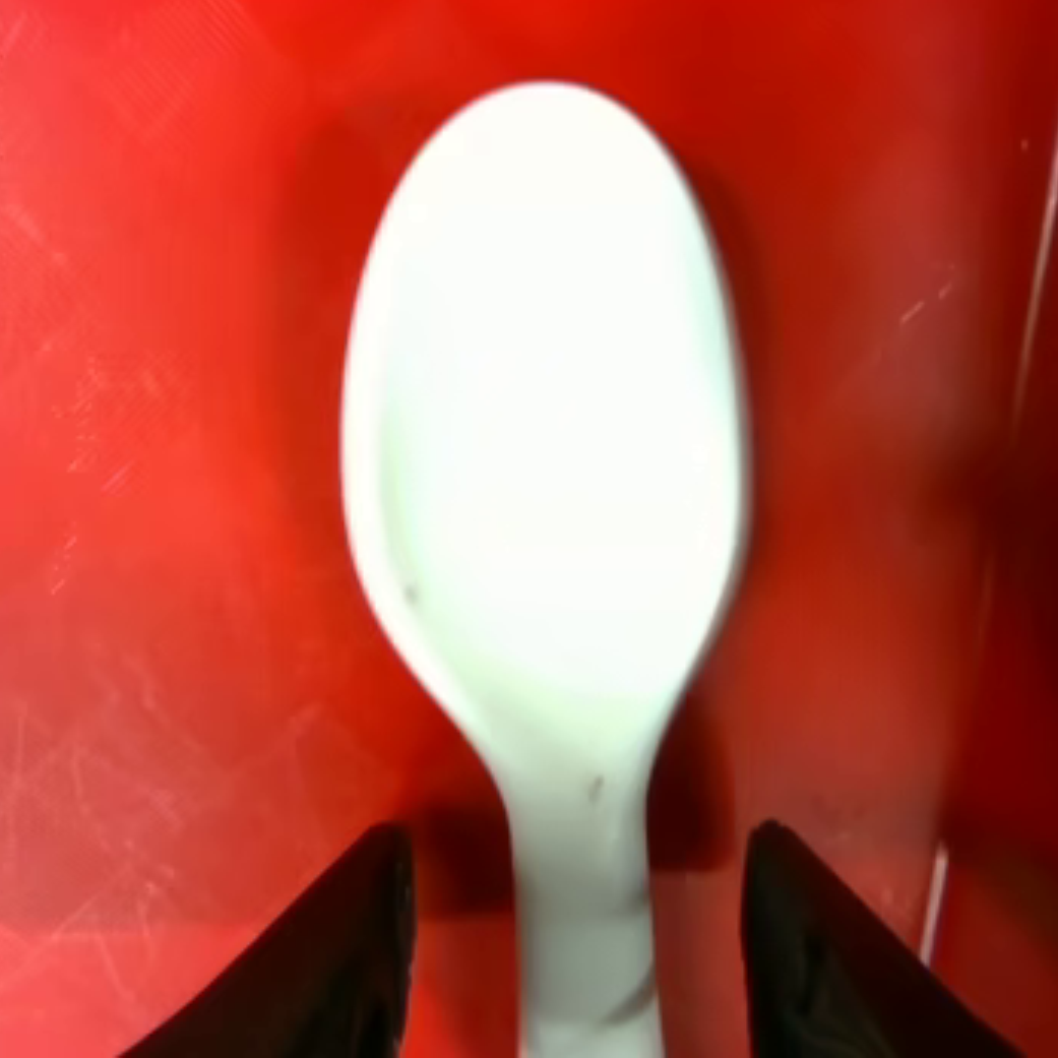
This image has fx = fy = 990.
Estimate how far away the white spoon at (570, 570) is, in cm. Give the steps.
True span ~ 3.2 cm
Endpoints: (358, 570), (736, 570)
Apparent span = 736 - 358 = 378 px
Distance from the camera = focal length * true span / apparent span = 990 * 3.2 / 378 = 8.4 cm
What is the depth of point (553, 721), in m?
0.087
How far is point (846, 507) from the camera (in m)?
0.097
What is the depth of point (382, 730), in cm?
9.5
